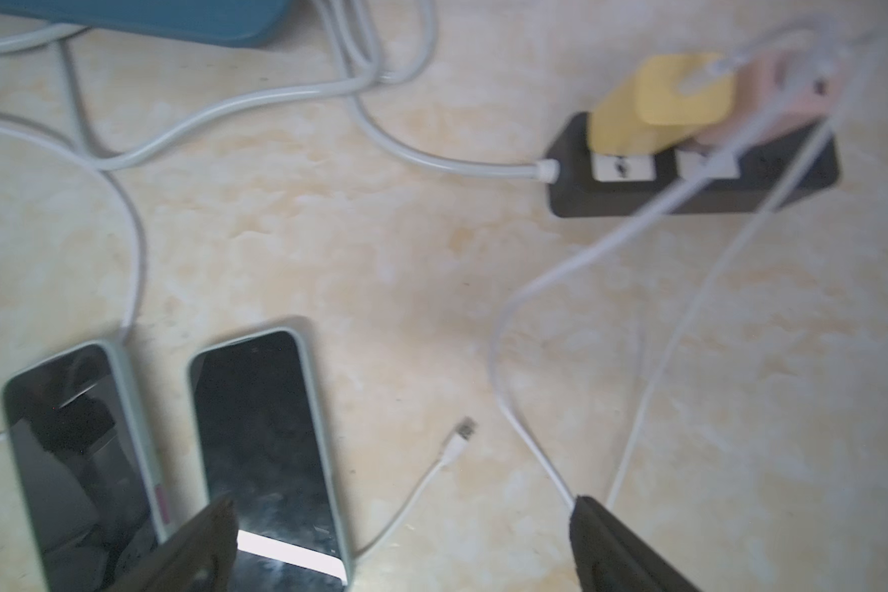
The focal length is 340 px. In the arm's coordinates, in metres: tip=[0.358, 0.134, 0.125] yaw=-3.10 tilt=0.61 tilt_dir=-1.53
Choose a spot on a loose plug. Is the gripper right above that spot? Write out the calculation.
Loose plug: at (465, 428)
Spot straight below the gripper: (415, 425)
Gap right in the picture ≈ 0.030 m
Gap up in the picture ≈ -0.001 m
Picture right, in the arm's axes = (cos(yaw), sin(yaw)) = (cos(-3.10), sin(-3.10)) = (-0.999, -0.042)
Picture up, in the arm's axes = (-sin(yaw), cos(yaw)) = (0.042, -0.999)
Move = gap right × picture right + gap up × picture up = 0.030 × (-0.999, -0.042) + (-0.001) × (0.042, -0.999) = (-0.030, 0.000) m
Target = tip + move = (0.358, 0.134) + (-0.030, 0.000) = (0.328, 0.134) m
Distance to move = √((-0.030)² + 0.000²) = 0.030 m
Lined up (within 0.02 m)? 0.030 ≥ 0.02, so no
